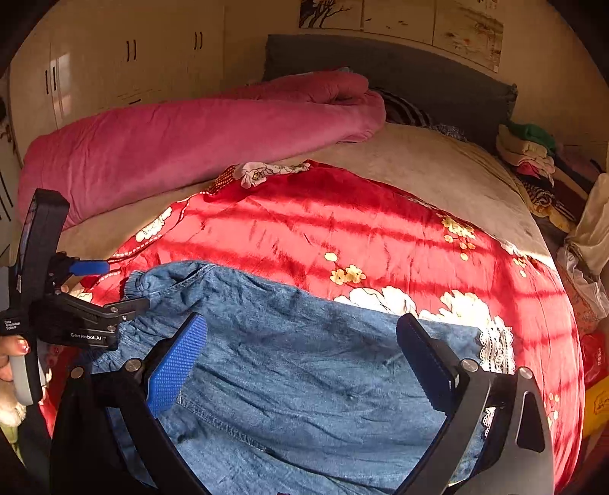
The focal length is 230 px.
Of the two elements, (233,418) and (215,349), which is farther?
(215,349)

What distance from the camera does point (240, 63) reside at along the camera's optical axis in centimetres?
180.3

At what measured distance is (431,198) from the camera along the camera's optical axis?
1.640 ft

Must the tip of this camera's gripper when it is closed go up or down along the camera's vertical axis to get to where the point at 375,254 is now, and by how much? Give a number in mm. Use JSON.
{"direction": "up", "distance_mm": 32}

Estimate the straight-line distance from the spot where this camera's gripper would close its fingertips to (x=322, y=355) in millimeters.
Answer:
109

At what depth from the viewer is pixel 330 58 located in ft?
4.458

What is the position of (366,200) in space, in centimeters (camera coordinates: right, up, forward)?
(11.9, 9.3, 41.6)

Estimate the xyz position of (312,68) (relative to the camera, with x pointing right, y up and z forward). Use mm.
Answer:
(85, 1487, 1477)

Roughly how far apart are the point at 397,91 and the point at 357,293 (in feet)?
5.487

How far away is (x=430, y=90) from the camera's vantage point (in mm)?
1161

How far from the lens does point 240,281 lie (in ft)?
0.802

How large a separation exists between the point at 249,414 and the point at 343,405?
84mm

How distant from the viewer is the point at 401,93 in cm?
127.4

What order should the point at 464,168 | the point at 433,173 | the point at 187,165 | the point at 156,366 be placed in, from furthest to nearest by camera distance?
1. the point at 464,168
2. the point at 433,173
3. the point at 187,165
4. the point at 156,366

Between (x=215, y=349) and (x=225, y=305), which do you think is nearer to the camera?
(x=215, y=349)

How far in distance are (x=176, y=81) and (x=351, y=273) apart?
2.540m

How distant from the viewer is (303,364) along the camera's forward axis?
0.202m

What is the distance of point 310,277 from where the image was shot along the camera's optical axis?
0.286 m

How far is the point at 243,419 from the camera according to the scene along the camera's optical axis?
159 mm

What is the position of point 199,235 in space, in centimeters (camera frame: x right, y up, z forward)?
(-15.5, 2.3, 32.7)

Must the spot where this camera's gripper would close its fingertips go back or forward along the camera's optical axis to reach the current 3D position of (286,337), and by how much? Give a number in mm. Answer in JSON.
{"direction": "forward", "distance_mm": 96}

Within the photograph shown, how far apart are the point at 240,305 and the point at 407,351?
0.623 ft

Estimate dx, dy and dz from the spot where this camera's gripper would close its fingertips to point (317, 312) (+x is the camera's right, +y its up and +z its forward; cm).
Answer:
(1.5, -2.7, 10.8)

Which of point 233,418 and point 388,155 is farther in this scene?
point 388,155

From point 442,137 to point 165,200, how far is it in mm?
1412

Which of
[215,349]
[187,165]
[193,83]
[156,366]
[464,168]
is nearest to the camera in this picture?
[156,366]

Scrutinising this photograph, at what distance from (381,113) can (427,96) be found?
610mm
